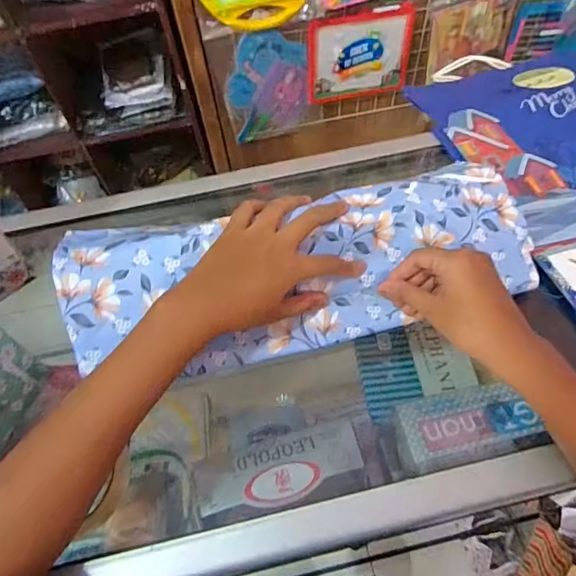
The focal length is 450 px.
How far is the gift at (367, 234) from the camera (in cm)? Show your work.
Edges: (63, 316), (529, 234)
Actual span ≈ 41.3 cm
Span in the image = √((529 − 63)² + (316 − 234)²) = 473 px
Distance from the camera = focal length × actual span ÷ span in the image = 450 × 41.3 ÷ 473 = 39.3 cm
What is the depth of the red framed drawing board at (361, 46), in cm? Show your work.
Edges: (307, 48), (410, 48)
Actual span ≈ 28.3 cm
Span in the image = 410 − 307 = 103 px
Distance from the camera = focal length × actual span ÷ span in the image = 450 × 28.3 ÷ 103 = 123.6 cm
